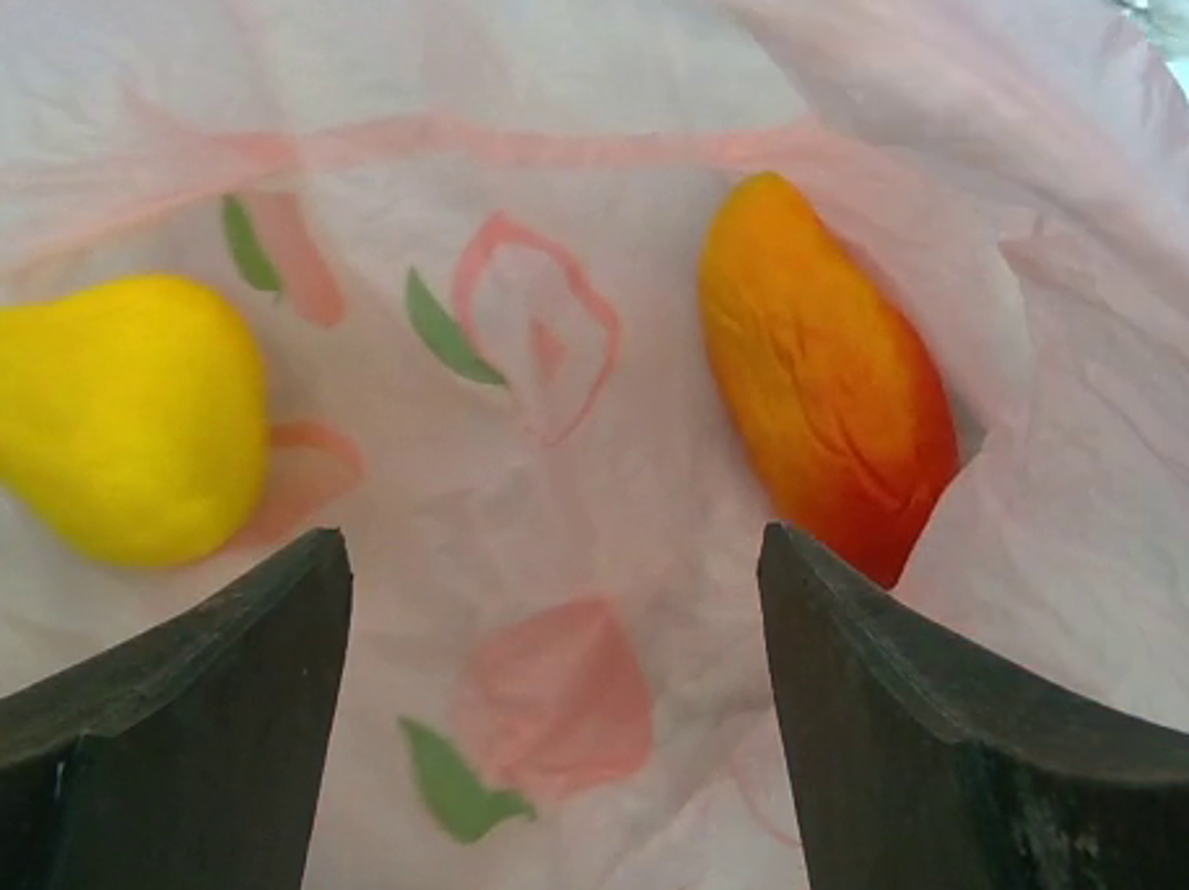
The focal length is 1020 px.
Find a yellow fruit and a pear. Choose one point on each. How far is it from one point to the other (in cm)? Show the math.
Yellow fruit: at (832, 387), depth ~ 25.5 cm
Pear: at (110, 400), depth ~ 24.1 cm
Difference in the image plane ~ 17.5 cm
Depth difference = 25.5 - 24.1 = 1.4 cm
Total distance = sqrt(difference in the image plane**2 + depth difference**2) = sqrt(17.5**2 + 1.4**2) = 17.6 cm
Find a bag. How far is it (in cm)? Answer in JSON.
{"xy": [421, 71], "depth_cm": 35.0}
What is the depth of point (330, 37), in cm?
35.6
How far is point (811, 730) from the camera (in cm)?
11.7
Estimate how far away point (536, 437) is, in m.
0.302
